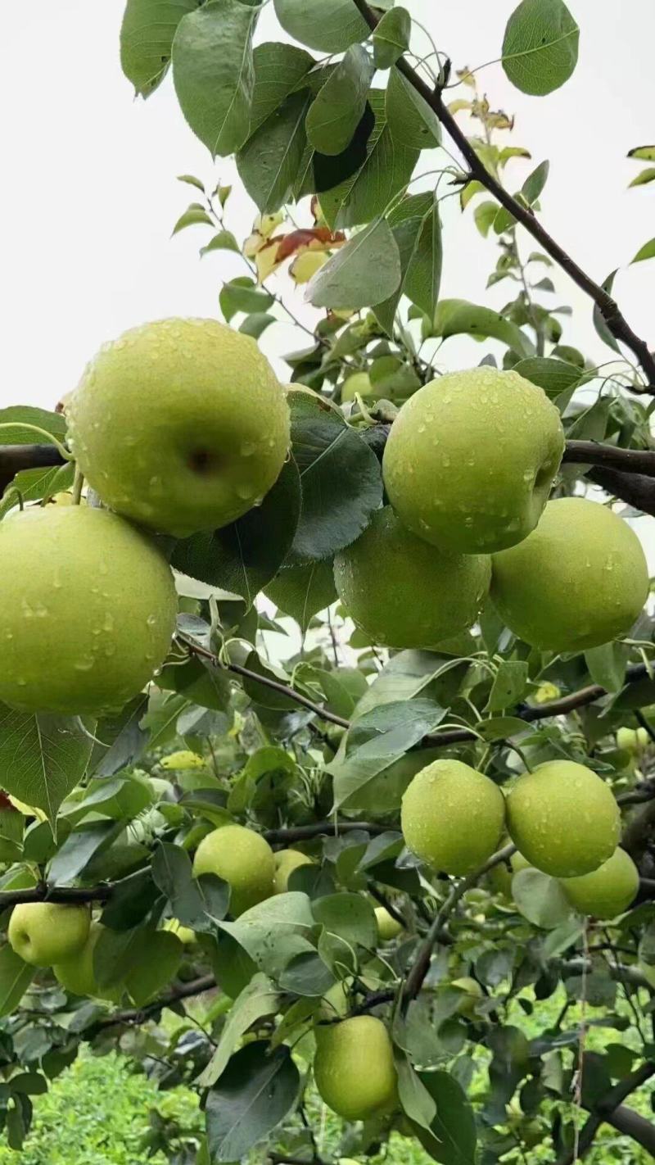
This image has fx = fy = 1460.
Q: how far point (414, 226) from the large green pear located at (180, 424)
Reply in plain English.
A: About 0.256 meters apart.
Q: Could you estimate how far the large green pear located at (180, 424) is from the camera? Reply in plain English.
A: I'd estimate 0.560 meters.
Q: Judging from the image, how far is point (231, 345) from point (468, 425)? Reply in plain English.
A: Close to 0.111 meters.
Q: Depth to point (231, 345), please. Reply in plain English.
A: Close to 0.567 meters.
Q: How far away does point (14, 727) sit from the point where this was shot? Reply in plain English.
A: It's about 0.664 meters away.
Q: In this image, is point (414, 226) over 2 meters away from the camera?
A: nope
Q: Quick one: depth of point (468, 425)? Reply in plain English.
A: Around 0.614 meters.
